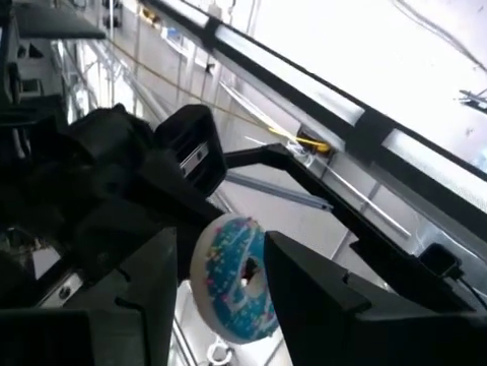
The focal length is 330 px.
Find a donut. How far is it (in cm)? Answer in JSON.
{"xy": [231, 298], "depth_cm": 12.1}
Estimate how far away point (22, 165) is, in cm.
23.7
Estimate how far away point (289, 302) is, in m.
0.086
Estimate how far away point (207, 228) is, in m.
0.134
